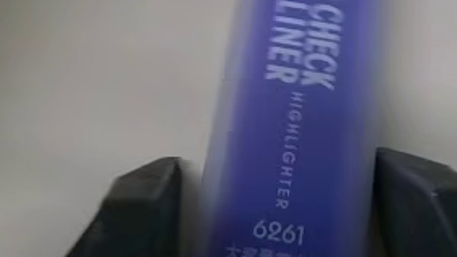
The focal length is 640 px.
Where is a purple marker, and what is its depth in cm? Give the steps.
Location: (297, 204)
Opposite edges: (226, 67), (377, 83)
Size in pixels = √((377 − 226)² + (83 − 67)²) = 152 px
Physical size ≈ 2.2 cm
Depth = focal length × physical size / size in pixels = 640 × 2.2 / 152 = 9.3 cm
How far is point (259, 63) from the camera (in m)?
0.09
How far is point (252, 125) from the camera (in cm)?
8.9
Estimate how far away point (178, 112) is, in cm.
10.9
